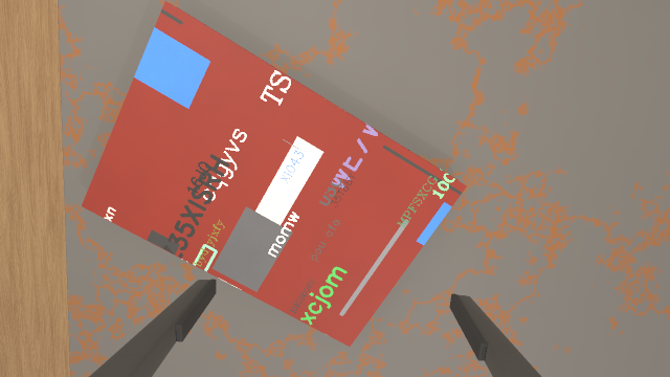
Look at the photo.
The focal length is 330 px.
3D distance between the book @ (x=264, y=180) and the spot at pixel (x=249, y=171) (inches) ... 0.4
the spot at pixel (x=239, y=40) depth value (inches) ... 7.5
the spot at pixel (x=172, y=56) distance from viewpoint (inches) ... 7.2
distance the spot at pixel (x=172, y=56) to the spot at pixel (x=239, y=40) (inches) ... 1.5
the spot at pixel (x=422, y=61)–the spot at pixel (x=405, y=10) distance (inches) ... 1.1
